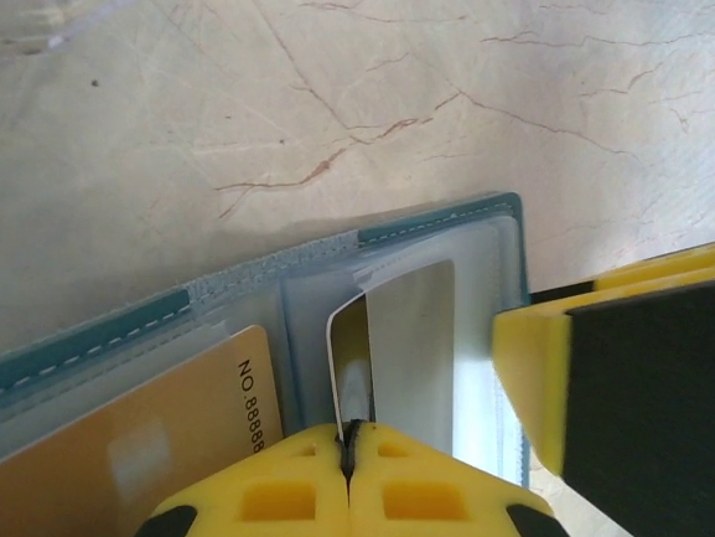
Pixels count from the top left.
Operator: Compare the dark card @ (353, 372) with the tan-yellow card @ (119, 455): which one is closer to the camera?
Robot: tan-yellow card
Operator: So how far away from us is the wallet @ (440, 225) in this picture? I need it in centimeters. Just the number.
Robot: 12.4
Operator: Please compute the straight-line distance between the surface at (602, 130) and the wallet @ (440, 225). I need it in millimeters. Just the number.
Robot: 85
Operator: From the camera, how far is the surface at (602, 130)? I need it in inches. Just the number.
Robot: 6.6
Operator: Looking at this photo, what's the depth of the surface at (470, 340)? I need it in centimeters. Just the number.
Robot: 13.6
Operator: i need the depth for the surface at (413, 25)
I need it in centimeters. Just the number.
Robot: 11.0
